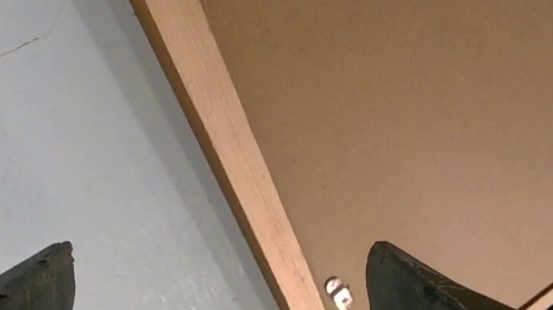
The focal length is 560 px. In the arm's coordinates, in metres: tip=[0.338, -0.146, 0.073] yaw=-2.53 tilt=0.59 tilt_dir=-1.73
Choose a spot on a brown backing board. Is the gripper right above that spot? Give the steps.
Brown backing board: at (482, 35)
Where the gripper would land: (143, 165)
Offset right in the image: about 0.146 m
Offset up in the image: about 0.036 m
Image right, in the arm's axes = (cos(yaw), sin(yaw)) = (cos(-2.53), sin(-2.53)) = (-0.819, -0.574)
Image up, in the arm's axes = (-sin(yaw), cos(yaw)) = (0.574, -0.819)
Move = offset right * image right + offset up * image up = 0.146 * (-0.819, -0.574) + 0.036 * (0.574, -0.819) = (-0.099, -0.113) m
Goal = tip + move = (0.338, -0.146) + (-0.099, -0.113) = (0.239, -0.259) m
Distance to move = sqrt((-0.099)^2 + (-0.113)^2) = 0.150 m
Lined up (within 0.02 m)? 0.150 >= 0.02, so no
